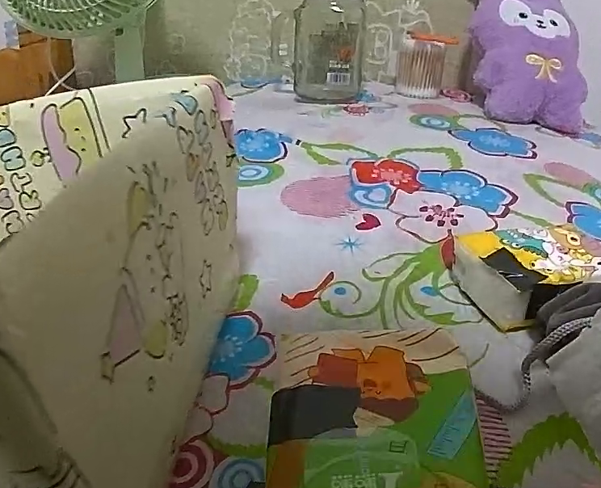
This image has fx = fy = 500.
viewer distance to the point at (133, 93) - 18.8 centimetres.
camera range to the point at (44, 142) - 19.7 centimetres.
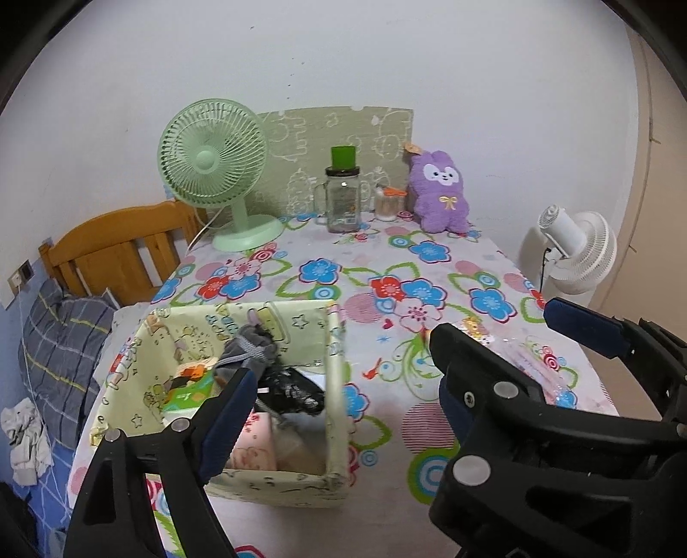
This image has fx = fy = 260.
viewer distance to the point at (300, 421) - 21.9 centimetres.
camera range to the point at (497, 378) - 6.8 centimetres.
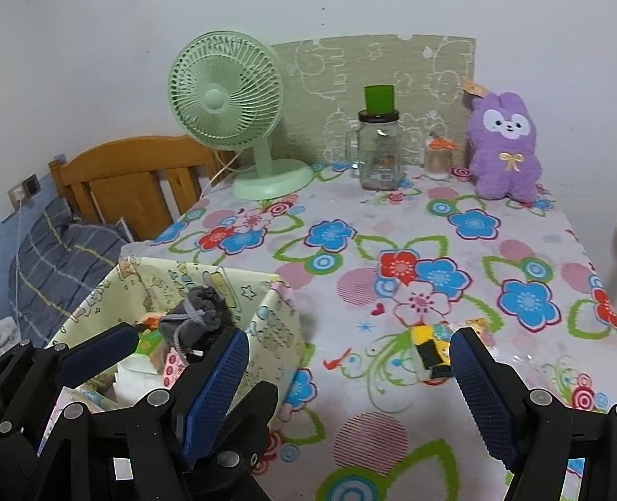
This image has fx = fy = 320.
viewer distance to the point at (350, 147) - 68.3 centimetres.
camera range to the point at (174, 272) - 29.3 centimetres.
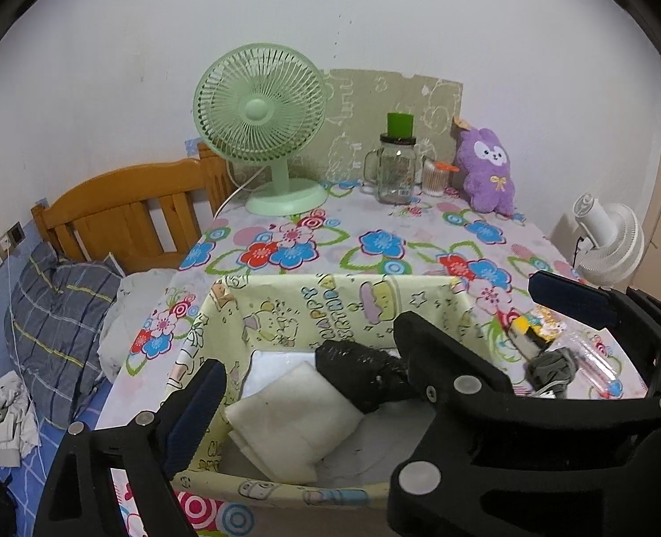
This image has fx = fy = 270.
viewer distance to the point at (194, 395) - 8.0 centimetres.
camera range to the point at (531, 169) - 59.8 centimetres.
